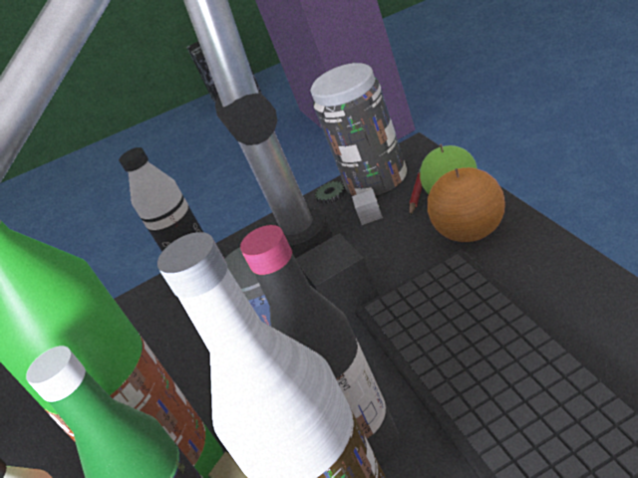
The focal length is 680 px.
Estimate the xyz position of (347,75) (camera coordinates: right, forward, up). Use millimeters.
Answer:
(33, 798, 192)

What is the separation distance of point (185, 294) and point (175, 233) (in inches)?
19.07

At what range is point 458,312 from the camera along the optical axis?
2.084ft

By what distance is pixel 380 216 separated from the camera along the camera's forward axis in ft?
2.68

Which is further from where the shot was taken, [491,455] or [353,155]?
[353,155]

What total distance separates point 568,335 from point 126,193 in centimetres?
244.5

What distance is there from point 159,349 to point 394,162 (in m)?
0.36

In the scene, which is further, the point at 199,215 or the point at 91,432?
the point at 199,215

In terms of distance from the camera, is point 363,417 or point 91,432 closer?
point 91,432

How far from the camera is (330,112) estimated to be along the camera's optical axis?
0.78 m

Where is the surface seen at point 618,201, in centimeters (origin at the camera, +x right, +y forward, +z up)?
(78.1, 177.4, 9.8)

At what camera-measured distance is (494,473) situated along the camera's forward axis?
50.3 cm

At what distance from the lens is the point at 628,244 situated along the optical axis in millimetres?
1647

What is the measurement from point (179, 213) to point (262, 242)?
0.38 metres

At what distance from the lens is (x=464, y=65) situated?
104.61 inches

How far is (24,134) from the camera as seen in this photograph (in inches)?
21.15

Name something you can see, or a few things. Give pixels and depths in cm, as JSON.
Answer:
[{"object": "gear", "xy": [332, 196], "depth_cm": 87.8}, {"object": "bottle", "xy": [264, 378], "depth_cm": 36.2}, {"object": "pen", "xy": [416, 194], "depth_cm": 81.5}, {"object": "jar", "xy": [359, 129], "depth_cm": 79.2}]

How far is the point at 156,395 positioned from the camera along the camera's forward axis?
532mm
